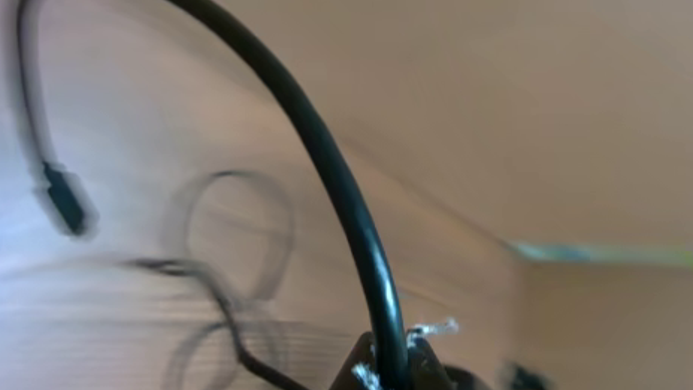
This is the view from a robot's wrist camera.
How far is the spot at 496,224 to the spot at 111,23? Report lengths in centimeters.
That's roughly 72.7 centimeters.
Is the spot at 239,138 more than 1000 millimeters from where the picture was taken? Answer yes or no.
No
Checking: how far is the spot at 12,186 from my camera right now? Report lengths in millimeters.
Its depth is about 425 millimeters.
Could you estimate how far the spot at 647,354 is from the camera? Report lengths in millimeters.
Around 848 millimeters.
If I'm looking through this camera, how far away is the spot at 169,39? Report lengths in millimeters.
It's roughly 528 millimeters from the lens.
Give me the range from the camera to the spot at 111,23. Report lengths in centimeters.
Looks like 48.8 centimeters.
